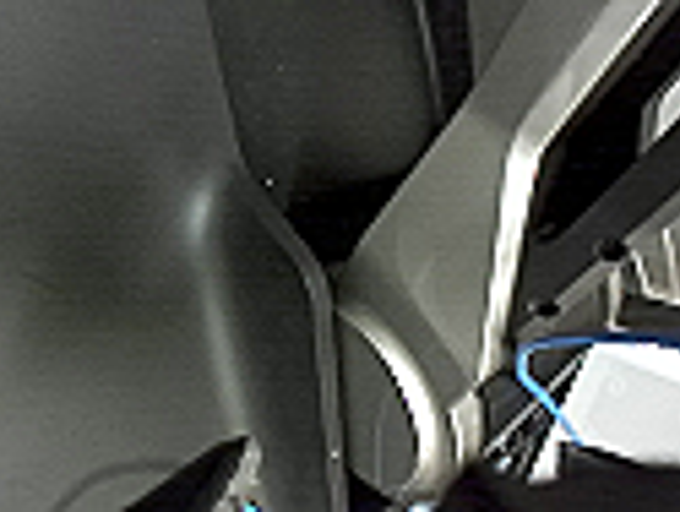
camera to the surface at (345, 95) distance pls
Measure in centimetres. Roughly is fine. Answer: roughly 31 centimeters
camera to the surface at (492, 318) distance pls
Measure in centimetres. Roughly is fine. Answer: roughly 18 centimeters
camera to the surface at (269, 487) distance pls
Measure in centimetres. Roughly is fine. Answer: roughly 26 centimeters
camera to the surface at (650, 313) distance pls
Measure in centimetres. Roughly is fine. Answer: roughly 91 centimeters
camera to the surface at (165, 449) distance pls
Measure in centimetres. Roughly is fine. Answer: roughly 22 centimeters
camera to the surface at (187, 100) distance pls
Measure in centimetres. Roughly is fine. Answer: roughly 21 centimeters
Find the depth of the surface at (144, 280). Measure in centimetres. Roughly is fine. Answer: roughly 20 centimeters
